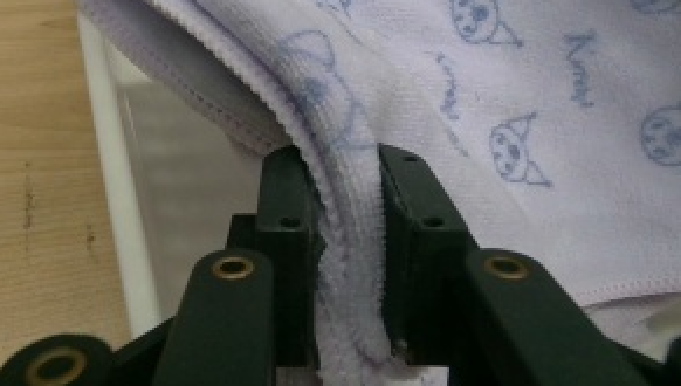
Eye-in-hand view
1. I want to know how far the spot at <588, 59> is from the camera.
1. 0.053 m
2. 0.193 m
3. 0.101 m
2
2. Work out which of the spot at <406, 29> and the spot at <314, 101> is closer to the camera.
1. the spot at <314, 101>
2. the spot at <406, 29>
1
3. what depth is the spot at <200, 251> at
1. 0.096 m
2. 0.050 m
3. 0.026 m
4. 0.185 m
4
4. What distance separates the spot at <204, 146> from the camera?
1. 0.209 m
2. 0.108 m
1
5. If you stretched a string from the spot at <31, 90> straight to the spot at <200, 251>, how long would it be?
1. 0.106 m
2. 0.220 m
1
